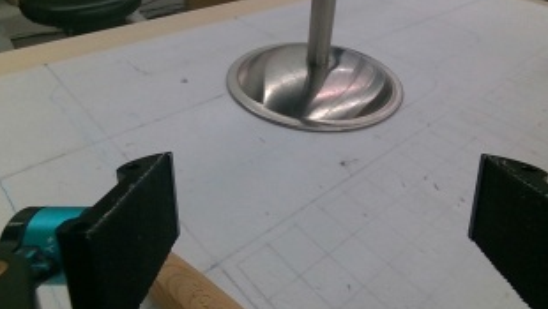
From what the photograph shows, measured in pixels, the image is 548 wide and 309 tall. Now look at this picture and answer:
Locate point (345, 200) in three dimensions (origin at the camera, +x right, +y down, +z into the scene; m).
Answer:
(0.041, 0.027, 0.221)

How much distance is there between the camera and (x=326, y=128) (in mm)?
272

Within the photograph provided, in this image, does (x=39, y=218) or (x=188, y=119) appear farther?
(x=188, y=119)

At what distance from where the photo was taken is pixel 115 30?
0.387m

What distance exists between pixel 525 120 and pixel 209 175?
251 mm

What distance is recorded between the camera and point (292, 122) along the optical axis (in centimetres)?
27.4

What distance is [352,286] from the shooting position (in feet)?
0.583

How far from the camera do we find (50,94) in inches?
11.43

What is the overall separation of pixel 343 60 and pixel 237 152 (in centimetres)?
15.0

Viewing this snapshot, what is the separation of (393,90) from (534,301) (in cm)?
25.6

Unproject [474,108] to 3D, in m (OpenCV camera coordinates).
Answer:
(0.164, -0.038, 0.307)

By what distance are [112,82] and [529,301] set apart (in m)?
0.308

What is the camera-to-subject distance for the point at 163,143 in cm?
25.2

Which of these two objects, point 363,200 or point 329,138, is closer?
point 363,200

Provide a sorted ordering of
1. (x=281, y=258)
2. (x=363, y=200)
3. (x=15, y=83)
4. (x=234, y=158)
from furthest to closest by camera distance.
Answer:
1. (x=15, y=83)
2. (x=234, y=158)
3. (x=363, y=200)
4. (x=281, y=258)

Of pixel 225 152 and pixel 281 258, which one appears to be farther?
pixel 225 152

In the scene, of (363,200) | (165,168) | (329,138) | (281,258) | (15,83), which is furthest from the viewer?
(15,83)

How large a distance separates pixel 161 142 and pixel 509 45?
390 mm

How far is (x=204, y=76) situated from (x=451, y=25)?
0.314 metres

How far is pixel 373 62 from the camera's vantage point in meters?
0.348

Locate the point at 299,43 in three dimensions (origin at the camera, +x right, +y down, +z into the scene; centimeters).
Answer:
(2.5, -10.9, 37.4)

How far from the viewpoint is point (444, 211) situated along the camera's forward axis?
0.218 meters

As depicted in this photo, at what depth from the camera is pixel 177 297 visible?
0.152 meters
